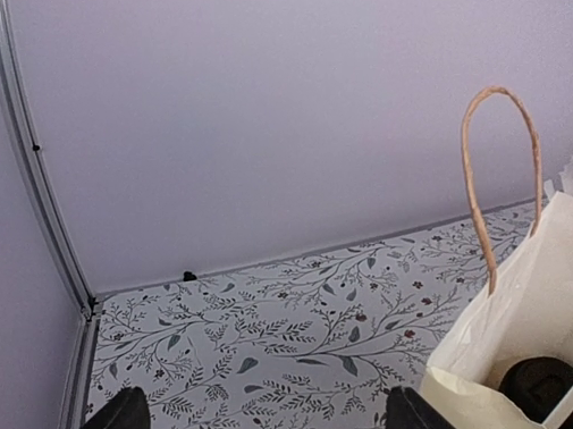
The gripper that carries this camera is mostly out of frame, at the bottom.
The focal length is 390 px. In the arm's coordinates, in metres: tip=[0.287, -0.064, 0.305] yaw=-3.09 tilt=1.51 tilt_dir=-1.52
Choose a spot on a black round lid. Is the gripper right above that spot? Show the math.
Black round lid: pixel (544, 388)
Where the gripper would land: below the picture
Gap right in the picture ≈ 0.220 m
Gap up in the picture ≈ 0.087 m
Picture right, in the arm's axes = (cos(yaw), sin(yaw)) = (cos(-3.09), sin(-3.09)) = (-0.999, -0.052)
Picture up, in the arm's axes = (-sin(yaw), cos(yaw)) = (0.052, -0.999)
Move = gap right * picture right + gap up * picture up = 0.220 * (-0.999, -0.052) + 0.087 * (0.052, -0.999) = (-0.215, -0.098) m
Goal = tip + move = (0.287, -0.064) + (-0.215, -0.098) = (0.072, -0.162) m
Length of the move = sqrt((-0.215)^2 + (-0.098)^2) = 0.236 m
Lined up (within 0.02 m)? 0.236 >= 0.02, so no
